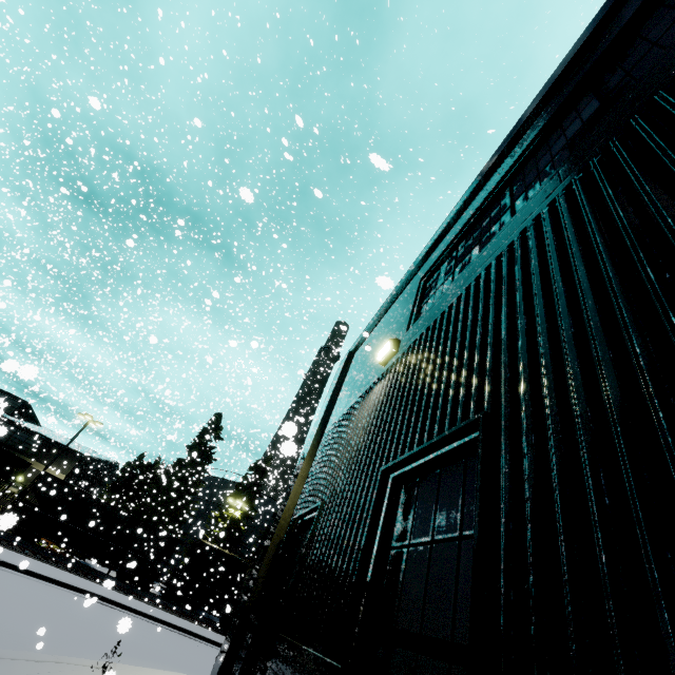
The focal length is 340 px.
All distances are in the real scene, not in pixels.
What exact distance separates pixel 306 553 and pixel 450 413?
3.15 metres

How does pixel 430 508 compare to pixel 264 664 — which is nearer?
pixel 430 508

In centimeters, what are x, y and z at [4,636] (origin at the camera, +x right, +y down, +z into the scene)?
(-717, 644, 727)

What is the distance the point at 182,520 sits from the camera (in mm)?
39625

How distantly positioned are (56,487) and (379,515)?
3295 cm

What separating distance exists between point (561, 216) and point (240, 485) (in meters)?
42.5

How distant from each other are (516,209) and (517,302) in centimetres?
203

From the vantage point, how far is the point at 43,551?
22906mm

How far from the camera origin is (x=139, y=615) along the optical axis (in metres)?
17.9

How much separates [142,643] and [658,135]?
1859cm

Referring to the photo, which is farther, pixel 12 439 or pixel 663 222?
pixel 12 439

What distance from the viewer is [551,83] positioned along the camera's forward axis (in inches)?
173

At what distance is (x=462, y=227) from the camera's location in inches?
216

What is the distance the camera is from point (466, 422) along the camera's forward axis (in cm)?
245

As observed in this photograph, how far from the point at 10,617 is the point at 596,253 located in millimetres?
14239

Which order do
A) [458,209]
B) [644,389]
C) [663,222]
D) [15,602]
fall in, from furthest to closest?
[15,602] → [458,209] → [663,222] → [644,389]

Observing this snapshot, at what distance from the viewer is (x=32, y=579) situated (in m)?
14.8

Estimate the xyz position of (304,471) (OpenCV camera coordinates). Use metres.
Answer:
(-0.70, 2.85, 7.14)

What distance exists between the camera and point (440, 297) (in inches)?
185

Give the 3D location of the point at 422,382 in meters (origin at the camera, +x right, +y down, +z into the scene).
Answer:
(0.95, 0.50, 3.77)

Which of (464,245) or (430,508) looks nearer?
(430,508)

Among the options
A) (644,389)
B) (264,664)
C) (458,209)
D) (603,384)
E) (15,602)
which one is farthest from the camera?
(15,602)

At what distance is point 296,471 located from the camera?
24.4ft
